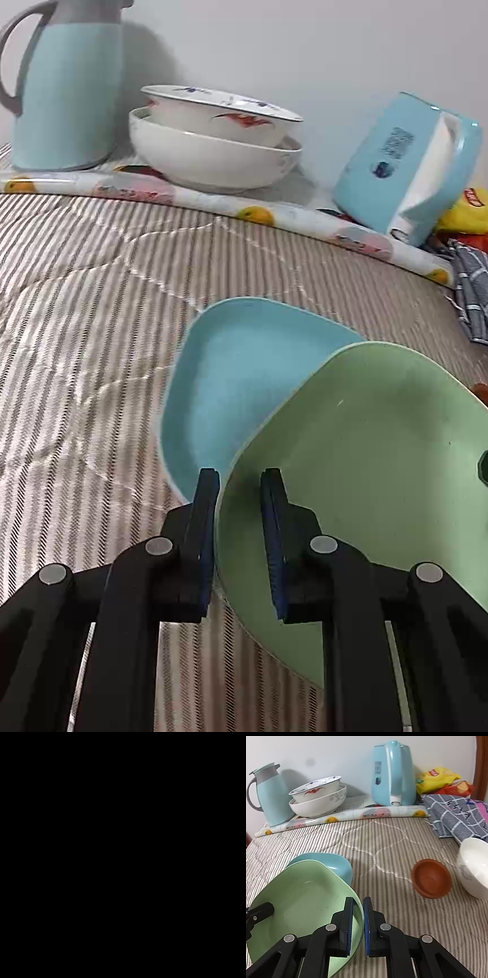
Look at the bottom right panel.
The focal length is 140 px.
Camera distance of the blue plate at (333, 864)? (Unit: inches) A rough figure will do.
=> 9 in.
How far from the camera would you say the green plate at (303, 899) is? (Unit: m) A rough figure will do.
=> 0.15 m.
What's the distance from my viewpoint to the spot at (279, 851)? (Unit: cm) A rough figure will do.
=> 32 cm.
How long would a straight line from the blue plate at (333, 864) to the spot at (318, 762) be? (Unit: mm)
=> 418 mm.
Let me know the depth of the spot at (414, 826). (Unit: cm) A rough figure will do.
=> 33 cm.
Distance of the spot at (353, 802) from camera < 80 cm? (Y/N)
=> Y.
